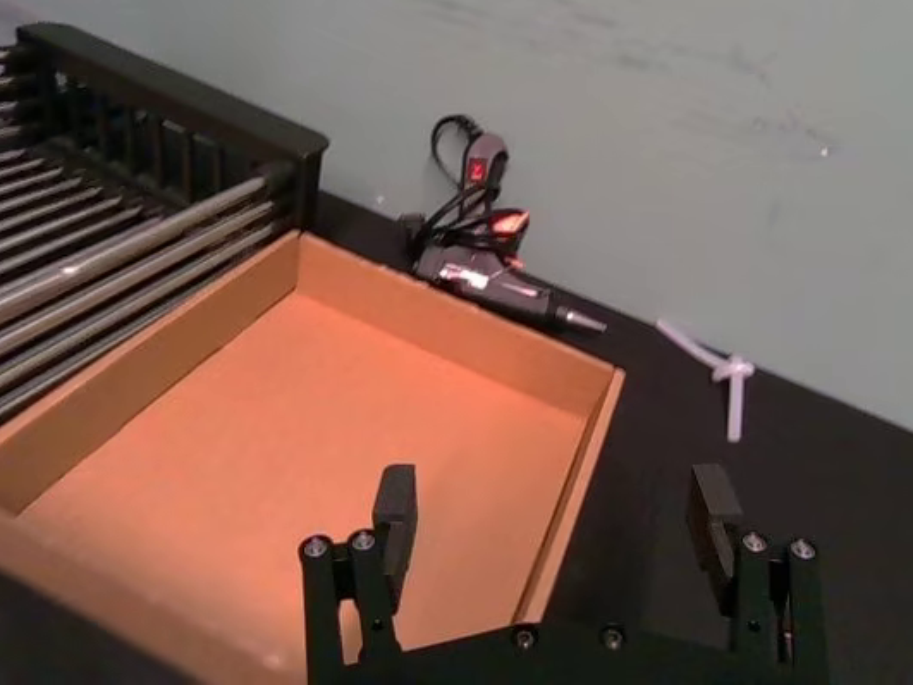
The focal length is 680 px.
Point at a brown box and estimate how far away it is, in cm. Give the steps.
Pixel: (153, 496)
Edges: (74, 378), (553, 585)
Size in the image = sqrt((553 - 74)^2 + (585 - 378)^2) = 522 px
Actual size: about 20.1 cm
Distance = focal length * actual size / size in the image = 680 * 20.1 / 522 = 26.2 cm
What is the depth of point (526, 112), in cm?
42.5
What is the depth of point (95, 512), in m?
0.26
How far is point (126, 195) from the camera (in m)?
0.42
